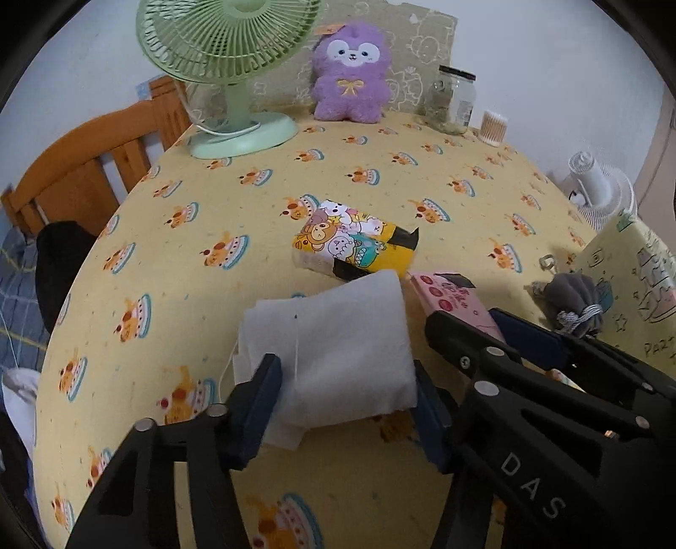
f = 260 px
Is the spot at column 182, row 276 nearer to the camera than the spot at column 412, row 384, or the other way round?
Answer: the spot at column 412, row 384
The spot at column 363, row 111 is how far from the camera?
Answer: 14.3 inches
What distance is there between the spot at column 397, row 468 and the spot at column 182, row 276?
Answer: 7.3 inches
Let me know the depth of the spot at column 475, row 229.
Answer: 8.5 inches
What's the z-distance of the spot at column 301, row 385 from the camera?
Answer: 4.0 inches
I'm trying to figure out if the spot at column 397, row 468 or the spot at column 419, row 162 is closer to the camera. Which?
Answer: the spot at column 397, row 468
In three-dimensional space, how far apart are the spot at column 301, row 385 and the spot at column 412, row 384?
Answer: 1.8 inches
